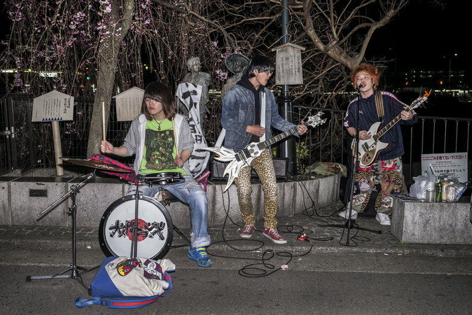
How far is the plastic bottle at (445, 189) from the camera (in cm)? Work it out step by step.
Opposite edges: (446, 177), (443, 201)
True size ≈ 29.5 cm
Apparent size = √((446 - 443)² + (201 - 177)²) = 24 px
Focal length ≈ 430 px
Distance from the camera = focal length · true size / apparent size = 430 · 29.5 / 24 = 528.5 cm
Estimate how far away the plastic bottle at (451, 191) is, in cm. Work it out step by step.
Opposite edges: (451, 181), (450, 201)
True size ≈ 24.3 cm
Apparent size = √((451 - 450)² + (201 - 181)²) = 20 px
Distance from the camera = focal length · true size / apparent size = 430 · 24.3 / 20 = 522.5 cm
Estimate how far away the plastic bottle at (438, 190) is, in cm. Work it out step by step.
Opposite edges: (438, 180), (437, 201)
True size ≈ 26.9 cm
Apparent size = √((438 - 437)² + (201 - 180)²) = 21 px
Distance from the camera = focal length · true size / apparent size = 430 · 26.9 / 21 = 550.8 cm
